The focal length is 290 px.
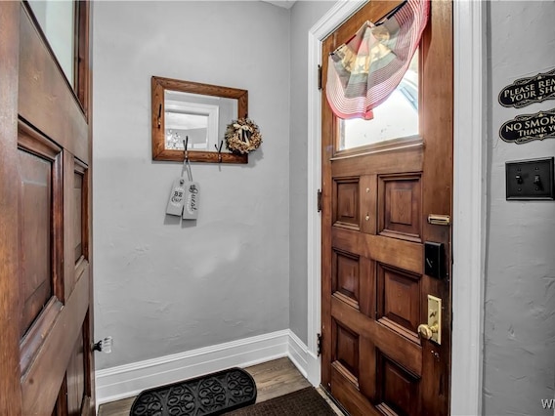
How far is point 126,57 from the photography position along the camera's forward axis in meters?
1.75

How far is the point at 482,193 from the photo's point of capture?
3.01ft

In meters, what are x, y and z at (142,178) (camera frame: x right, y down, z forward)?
(-0.82, -0.18, 1.81)

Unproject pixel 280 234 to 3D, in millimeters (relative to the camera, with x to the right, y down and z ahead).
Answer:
(29, 199, 2182)

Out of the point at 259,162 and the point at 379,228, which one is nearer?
the point at 379,228

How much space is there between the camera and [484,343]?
0.93 m

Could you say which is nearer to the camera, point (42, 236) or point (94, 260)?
point (42, 236)

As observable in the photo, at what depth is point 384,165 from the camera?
132 centimetres

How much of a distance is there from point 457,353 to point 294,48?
79.7 inches

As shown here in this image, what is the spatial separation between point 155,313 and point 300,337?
0.98 meters

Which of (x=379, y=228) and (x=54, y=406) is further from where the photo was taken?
(x=379, y=228)

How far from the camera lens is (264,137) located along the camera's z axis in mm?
2096

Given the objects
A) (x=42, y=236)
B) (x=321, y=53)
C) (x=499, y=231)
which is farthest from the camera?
(x=321, y=53)

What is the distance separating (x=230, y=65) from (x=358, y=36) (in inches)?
36.5

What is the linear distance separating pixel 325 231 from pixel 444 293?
31.3 inches

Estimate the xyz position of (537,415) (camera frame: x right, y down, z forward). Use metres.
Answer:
(0.73, 0.58, 0.80)

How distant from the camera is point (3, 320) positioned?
0.35 meters

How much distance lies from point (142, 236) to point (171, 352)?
2.51ft

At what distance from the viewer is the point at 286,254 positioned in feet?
7.24

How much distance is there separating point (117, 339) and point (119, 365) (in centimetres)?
16

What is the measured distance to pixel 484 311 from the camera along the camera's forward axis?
3.06 ft

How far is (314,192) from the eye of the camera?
73.1 inches

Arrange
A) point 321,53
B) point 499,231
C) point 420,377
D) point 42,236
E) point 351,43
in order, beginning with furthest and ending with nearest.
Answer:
1. point 321,53
2. point 351,43
3. point 420,377
4. point 499,231
5. point 42,236
